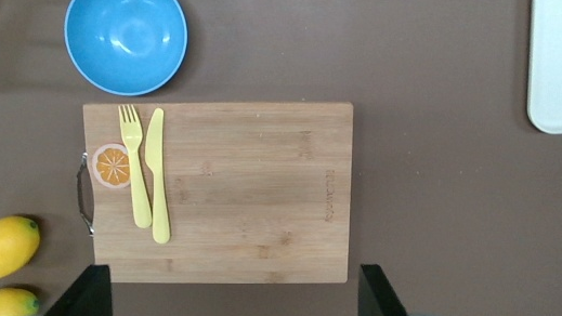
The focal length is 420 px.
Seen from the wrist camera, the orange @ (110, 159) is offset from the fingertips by 177 mm to the left.
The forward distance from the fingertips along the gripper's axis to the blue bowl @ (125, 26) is 340 mm.
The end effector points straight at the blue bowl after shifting 151 mm to the left and 137 mm up.
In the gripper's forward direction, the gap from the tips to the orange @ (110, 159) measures 351 mm.
